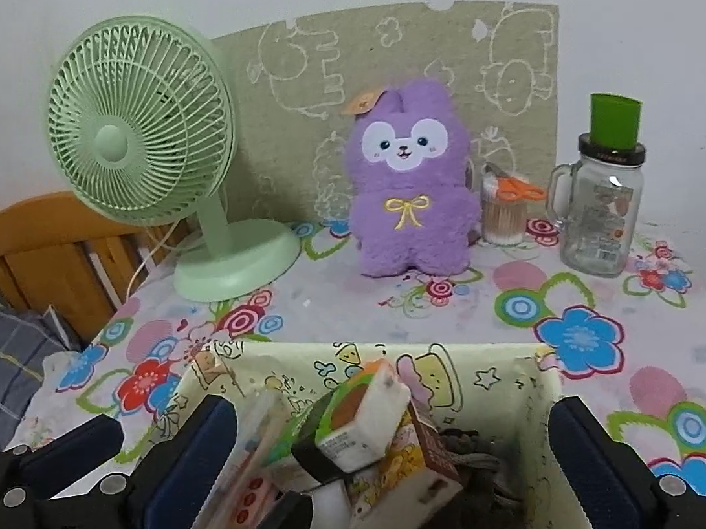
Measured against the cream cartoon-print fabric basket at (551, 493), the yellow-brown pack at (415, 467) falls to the left in the image.
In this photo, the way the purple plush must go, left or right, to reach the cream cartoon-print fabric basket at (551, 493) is right.
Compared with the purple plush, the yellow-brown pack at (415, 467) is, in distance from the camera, closer.
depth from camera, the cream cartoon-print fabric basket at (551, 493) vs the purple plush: closer
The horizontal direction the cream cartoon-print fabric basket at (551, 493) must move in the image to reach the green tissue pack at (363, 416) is left.
